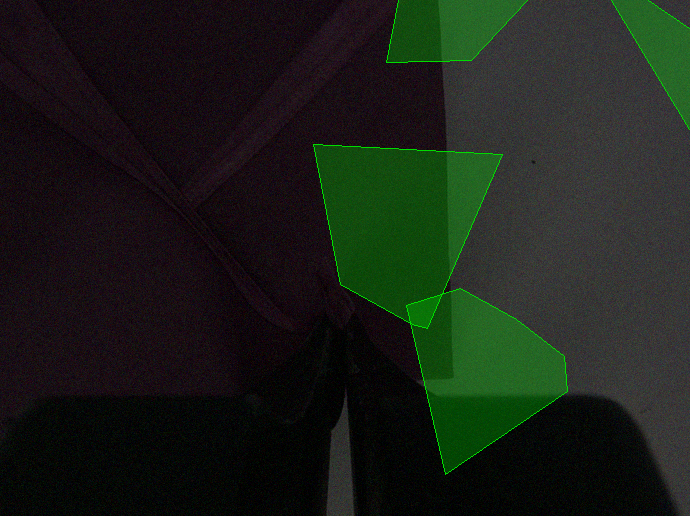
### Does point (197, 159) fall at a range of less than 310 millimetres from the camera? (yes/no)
yes

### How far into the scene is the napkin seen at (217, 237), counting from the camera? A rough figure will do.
roughly 181 millimetres

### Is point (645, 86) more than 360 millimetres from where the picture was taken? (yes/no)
no

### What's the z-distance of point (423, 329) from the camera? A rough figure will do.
roughly 205 millimetres

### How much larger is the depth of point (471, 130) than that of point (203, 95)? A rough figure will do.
roughly 34 millimetres

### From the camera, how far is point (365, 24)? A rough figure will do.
roughly 187 millimetres

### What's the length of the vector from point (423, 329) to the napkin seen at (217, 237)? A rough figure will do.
roughly 105 millimetres

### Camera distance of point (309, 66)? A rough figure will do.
roughly 188 millimetres

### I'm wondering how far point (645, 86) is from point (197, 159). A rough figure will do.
roughly 254 millimetres

